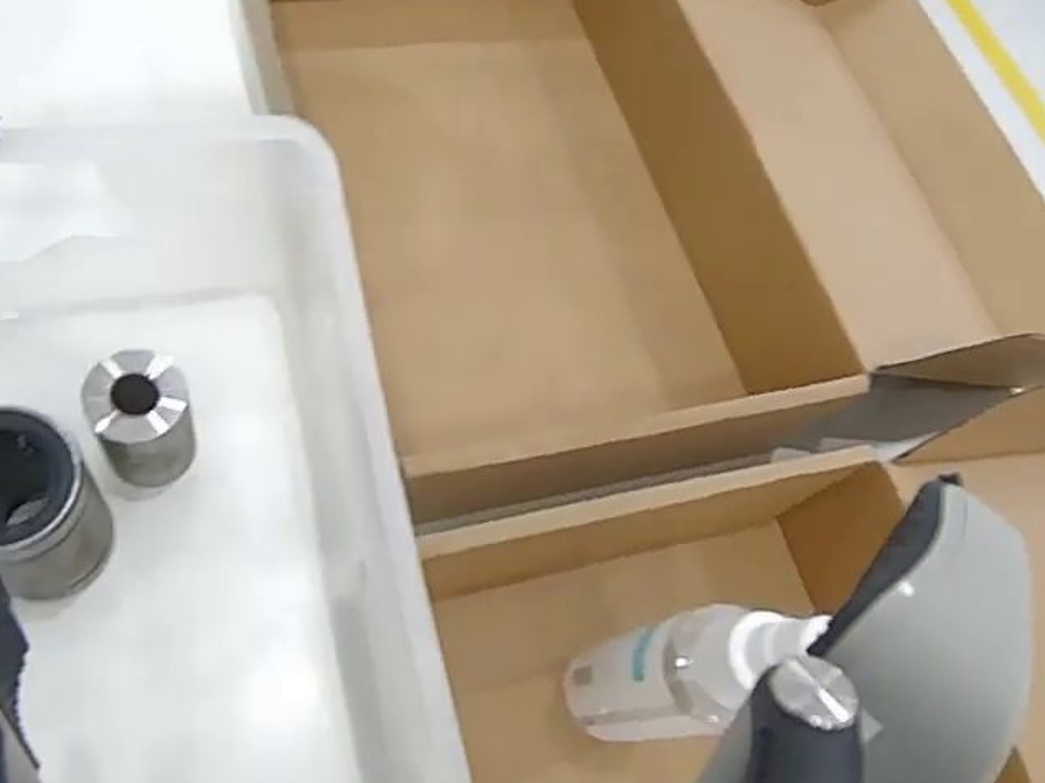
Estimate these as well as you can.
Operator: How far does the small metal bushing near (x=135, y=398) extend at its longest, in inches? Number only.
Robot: 2.3
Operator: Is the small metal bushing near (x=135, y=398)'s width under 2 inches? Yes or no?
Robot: Yes.
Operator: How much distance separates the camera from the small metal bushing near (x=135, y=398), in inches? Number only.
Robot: 11.7
